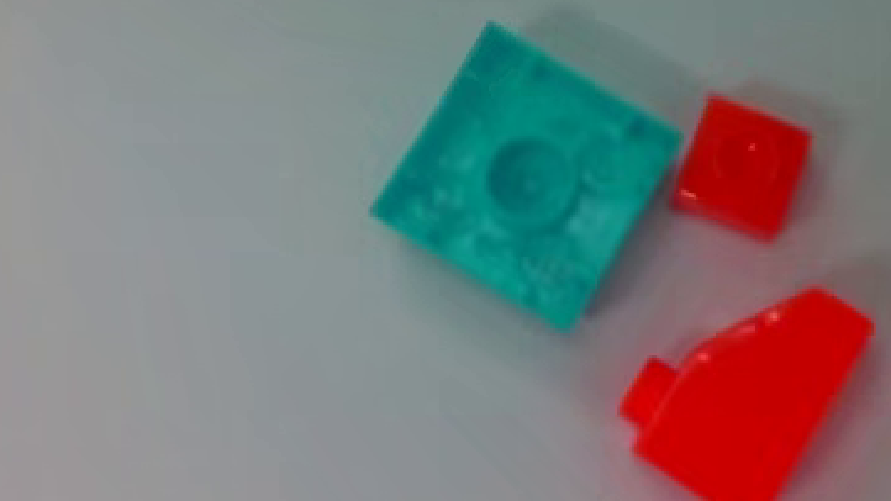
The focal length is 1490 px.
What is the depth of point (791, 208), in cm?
21.6
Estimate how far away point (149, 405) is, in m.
0.21
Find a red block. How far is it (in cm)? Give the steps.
Position in the image: (729, 420)
Opposite edges: (679, 480), (795, 297)
Apparent size = sqrt((795 - 679)^2 + (480 - 297)^2) = 217 px
Physical size ≈ 2.9 cm
Depth = focal length * physical size / apparent size = 1490 * 2.9 / 217 = 19.9 cm
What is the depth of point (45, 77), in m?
0.22
